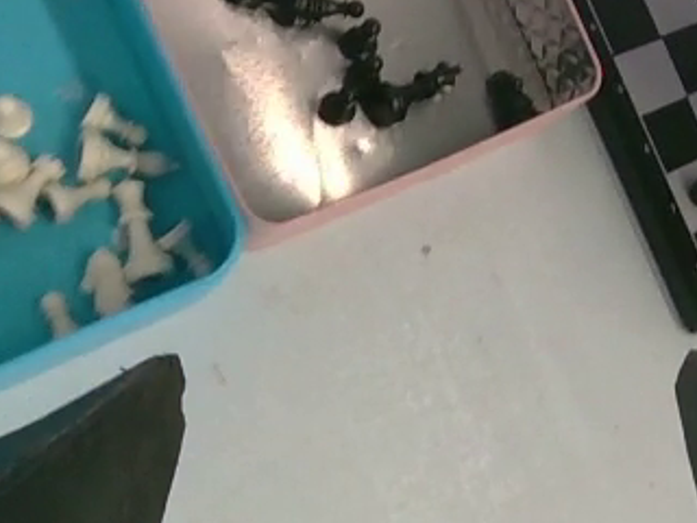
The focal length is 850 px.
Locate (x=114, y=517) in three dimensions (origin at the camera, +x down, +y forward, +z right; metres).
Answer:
(0.035, 0.121, -0.032)

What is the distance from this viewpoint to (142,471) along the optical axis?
132 mm

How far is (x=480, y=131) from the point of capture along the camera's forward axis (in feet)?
1.286

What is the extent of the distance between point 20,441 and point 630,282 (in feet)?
1.140

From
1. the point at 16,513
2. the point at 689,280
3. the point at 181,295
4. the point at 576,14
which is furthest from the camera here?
the point at 689,280

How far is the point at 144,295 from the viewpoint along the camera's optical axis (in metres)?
0.330

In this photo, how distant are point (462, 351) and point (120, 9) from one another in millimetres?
199

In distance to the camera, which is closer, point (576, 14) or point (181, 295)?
point (181, 295)

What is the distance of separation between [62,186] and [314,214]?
9.6 centimetres

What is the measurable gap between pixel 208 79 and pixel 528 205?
0.155 metres

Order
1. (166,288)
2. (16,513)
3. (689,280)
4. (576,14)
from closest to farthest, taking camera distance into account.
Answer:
(16,513) → (166,288) → (576,14) → (689,280)

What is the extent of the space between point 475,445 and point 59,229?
19.3 cm

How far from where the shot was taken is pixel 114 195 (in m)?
0.339

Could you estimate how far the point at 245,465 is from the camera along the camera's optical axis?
345mm

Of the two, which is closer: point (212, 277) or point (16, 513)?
point (16, 513)

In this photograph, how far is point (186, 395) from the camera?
1.128 ft

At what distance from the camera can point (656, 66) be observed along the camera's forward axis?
0.410 m

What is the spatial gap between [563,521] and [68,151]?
0.861 ft

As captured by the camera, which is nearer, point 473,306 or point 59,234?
point 59,234

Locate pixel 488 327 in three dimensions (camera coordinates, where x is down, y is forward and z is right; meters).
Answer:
(0.030, 0.382, 0.064)

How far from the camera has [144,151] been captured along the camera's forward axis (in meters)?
0.347

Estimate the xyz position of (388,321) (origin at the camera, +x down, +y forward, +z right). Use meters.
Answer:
(0.026, 0.370, 0.018)

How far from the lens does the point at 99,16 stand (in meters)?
0.354
